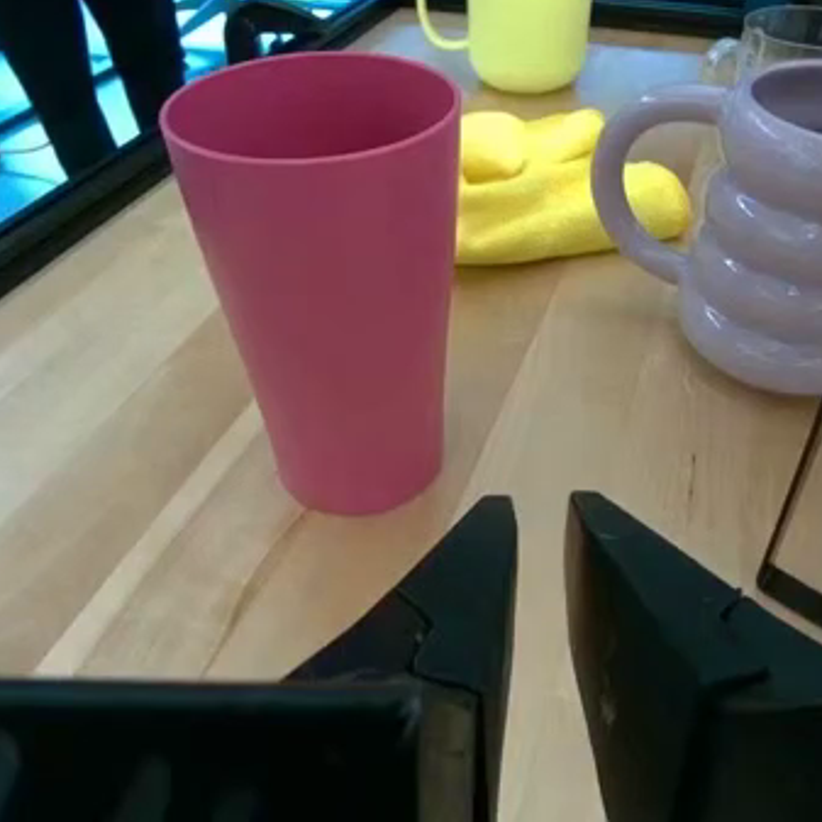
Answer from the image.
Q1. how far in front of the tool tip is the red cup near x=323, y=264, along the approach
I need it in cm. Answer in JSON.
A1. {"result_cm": 10.0}

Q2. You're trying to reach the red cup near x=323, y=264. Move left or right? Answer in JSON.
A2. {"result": "left"}

